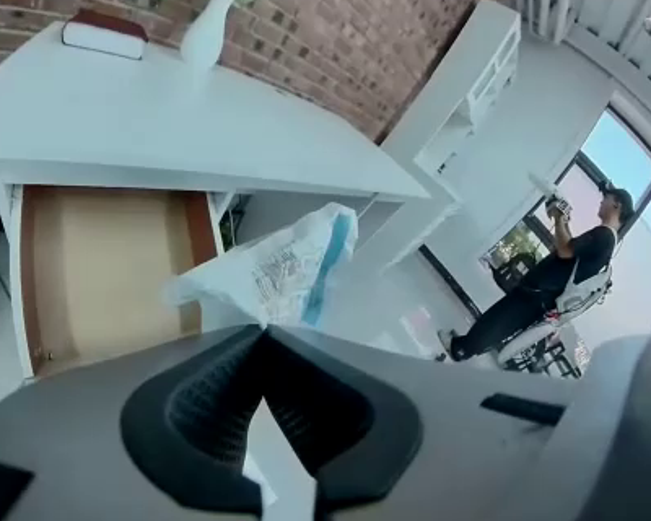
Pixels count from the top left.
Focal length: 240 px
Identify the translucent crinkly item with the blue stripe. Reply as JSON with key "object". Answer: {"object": "plastic bag"}
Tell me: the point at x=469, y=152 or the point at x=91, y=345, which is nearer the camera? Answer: the point at x=91, y=345
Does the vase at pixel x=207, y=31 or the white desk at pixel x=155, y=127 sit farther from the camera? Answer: the vase
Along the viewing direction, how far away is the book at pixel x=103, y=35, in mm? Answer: 203 mm
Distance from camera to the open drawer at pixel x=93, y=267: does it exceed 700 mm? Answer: no
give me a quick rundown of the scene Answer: Tilted view of a bright room with white furniture against a brick wall, including a desk with an open, mostly empty drawer. A plastic bag is just beyond the black gripper fingers. On the right, a person in dark clothes and a cap is holding up a device near large windows.
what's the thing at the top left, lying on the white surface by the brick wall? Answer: It's a closed book with a reddish-brown cover.
